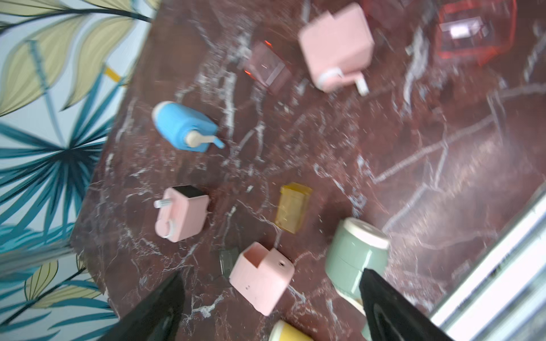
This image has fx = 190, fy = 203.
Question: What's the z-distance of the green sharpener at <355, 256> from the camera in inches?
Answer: 8.0 in

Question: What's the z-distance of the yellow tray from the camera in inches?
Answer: 10.6 in

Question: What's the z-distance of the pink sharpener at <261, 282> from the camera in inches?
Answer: 10.7 in

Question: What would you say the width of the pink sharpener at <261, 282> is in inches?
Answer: 3.1 in

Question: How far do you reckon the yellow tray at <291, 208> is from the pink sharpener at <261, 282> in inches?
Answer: 4.3 in

